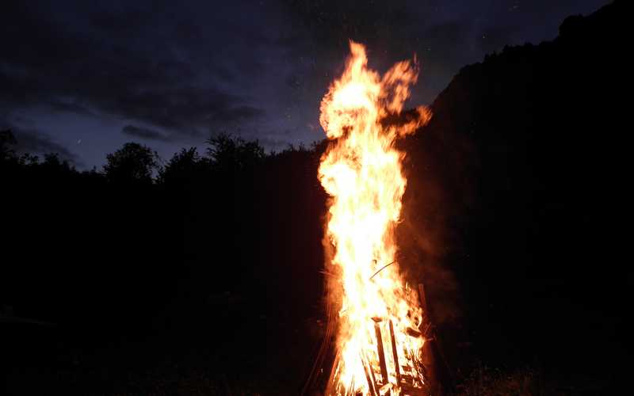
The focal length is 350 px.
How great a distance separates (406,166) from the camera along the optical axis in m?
13.5

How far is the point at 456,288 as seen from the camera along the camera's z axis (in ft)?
35.8

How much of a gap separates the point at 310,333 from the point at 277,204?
7141mm

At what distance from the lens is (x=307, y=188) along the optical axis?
16.8m

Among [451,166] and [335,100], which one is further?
[451,166]

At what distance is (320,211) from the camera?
16016 mm

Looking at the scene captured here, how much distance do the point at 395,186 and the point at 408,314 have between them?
269cm

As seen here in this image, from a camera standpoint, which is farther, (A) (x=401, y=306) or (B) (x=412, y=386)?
(A) (x=401, y=306)

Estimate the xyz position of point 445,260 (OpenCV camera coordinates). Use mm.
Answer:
(4246, 2077, 11516)

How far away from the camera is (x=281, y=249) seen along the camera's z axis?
16016 millimetres

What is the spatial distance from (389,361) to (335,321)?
4.31 ft

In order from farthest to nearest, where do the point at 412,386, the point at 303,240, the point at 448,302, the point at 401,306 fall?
the point at 303,240 → the point at 448,302 → the point at 401,306 → the point at 412,386

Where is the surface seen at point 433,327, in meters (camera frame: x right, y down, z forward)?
(2.07, 2.31, 6.24)

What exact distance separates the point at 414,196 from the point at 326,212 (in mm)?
4325

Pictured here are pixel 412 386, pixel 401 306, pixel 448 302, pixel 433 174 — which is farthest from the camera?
pixel 433 174

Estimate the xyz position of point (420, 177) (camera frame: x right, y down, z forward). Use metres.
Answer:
(3.87, -0.76, 13.05)

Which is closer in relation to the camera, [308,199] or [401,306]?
[401,306]

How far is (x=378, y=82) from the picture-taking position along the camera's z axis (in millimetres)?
7840

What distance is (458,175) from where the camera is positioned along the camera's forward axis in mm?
12320

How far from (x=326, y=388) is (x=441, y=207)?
8173mm

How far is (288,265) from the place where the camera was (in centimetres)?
1530

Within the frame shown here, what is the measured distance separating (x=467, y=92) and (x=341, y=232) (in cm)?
906

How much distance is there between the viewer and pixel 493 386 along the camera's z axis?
6.77 m
